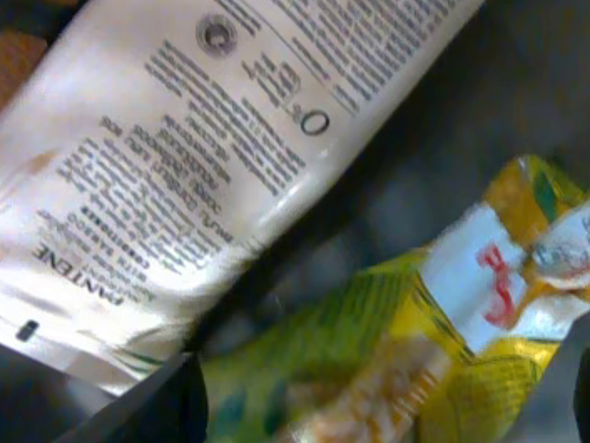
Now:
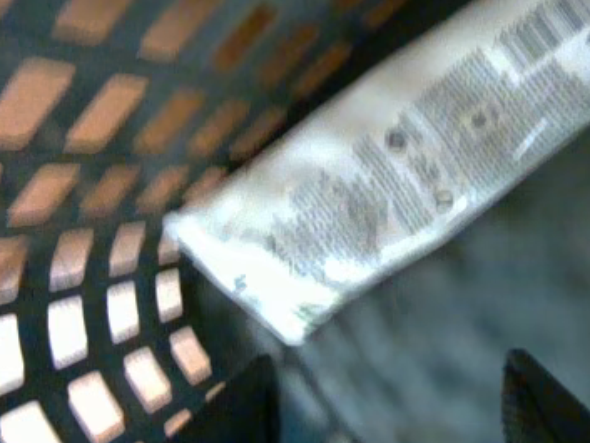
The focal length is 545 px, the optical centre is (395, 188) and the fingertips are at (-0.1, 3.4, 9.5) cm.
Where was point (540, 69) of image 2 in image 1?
out of view
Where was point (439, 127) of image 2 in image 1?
out of view
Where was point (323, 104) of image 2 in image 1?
[87, 3]
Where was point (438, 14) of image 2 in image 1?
out of view
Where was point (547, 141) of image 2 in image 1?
out of view
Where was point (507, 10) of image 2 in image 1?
out of view
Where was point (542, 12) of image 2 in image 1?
out of view
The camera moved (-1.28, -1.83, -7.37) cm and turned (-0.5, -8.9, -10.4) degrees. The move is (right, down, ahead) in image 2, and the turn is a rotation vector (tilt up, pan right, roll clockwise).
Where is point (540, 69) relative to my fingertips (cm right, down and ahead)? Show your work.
Match in image 1: out of view, so can't triangulate
Depth by eye ≈ 15.8 cm
Right of the camera = (x - centre x) · depth / focal length = (540 - 395) · 15.8 / 545 = 4.2 cm
Down from the camera = (y - centre y) · depth / focal length = (69 - 188) · 15.8 / 545 = -3.4 cm
Offset = (right, down, depth) - fingertips = (4.2, -3.4, 15.8) - (-0.1, 3.4, 9.5) = (4.3, -6.8, 6.3) cm
Between the fingers? no
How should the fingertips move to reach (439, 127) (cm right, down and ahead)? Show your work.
Match in image 1: out of view, so can't triangulate
Depth by eye ≈ 17.6 cm
Right of the camera = (x - centre x) · depth / focal length = (439 - 395) · 17.6 / 545 = 1.4 cm
Down from the camera = (y - centre y) · depth / focal length = (127 - 188) · 17.6 / 545 = -2.0 cm
Offset = (right, down, depth) - fingertips = (1.4, -2.0, 17.6) - (-0.1, 3.4, 9.5) = (1.5, -5.4, 8.1) cm
Between the fingers? no
